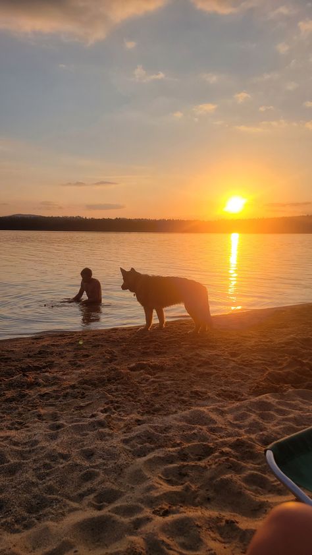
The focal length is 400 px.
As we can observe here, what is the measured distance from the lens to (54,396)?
210 inches

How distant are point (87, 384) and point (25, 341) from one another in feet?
12.7

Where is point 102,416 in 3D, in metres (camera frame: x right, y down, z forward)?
(-0.62, 1.61, 4.70)

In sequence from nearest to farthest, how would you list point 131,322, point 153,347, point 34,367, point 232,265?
point 34,367 < point 153,347 < point 131,322 < point 232,265

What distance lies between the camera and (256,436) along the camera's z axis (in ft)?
13.9

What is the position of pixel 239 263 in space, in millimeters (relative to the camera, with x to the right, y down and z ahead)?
(6211, -1056, 30078)

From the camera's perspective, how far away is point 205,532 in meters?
2.82

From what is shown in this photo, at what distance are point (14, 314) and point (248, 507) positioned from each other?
35.5ft

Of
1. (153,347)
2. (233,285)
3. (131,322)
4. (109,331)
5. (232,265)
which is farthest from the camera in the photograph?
(232,265)

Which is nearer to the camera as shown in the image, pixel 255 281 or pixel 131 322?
pixel 131 322

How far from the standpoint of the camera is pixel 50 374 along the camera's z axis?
20.7ft

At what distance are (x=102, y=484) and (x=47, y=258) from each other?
96.7 feet

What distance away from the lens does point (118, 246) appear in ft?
160

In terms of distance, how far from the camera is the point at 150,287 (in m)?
9.20

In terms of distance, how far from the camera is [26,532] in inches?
113

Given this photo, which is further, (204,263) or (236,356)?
(204,263)

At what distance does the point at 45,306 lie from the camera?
45.0 feet

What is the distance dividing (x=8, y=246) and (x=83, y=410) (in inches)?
1659

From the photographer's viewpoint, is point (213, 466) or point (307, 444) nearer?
point (307, 444)

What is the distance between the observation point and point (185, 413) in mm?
4781

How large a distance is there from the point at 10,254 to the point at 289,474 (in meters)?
34.1

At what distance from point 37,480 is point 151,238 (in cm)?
7347

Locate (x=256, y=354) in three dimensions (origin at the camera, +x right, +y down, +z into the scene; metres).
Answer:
(1.84, 1.41, 7.41)
